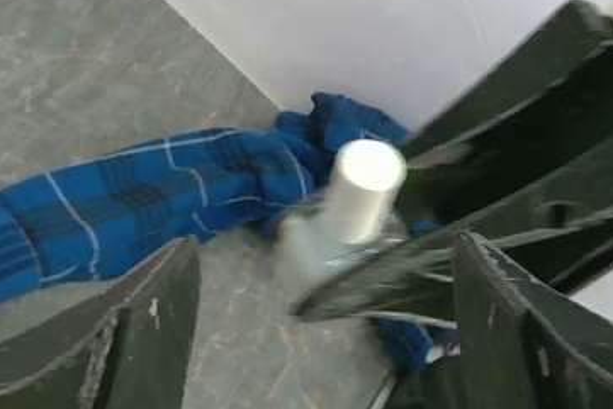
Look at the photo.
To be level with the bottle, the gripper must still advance 2.8 centimeters.
